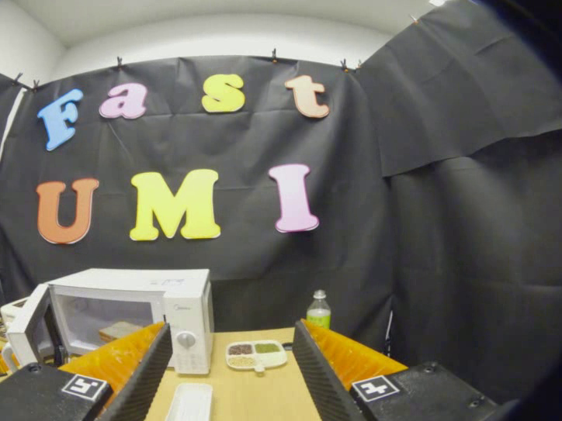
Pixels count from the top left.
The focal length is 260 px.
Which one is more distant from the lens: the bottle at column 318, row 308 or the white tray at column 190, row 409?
The bottle, by depth.
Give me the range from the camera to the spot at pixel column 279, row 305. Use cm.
Looks like 87.6 centimetres.
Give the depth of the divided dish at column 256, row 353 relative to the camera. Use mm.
The depth is 550 millimetres.
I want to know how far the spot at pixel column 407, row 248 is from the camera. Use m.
Somewhere near 0.887 metres.
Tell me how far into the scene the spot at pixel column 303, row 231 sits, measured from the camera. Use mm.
It's roughly 947 millimetres from the lens.
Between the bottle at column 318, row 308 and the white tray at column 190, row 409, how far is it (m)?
Looks like 0.394 metres.
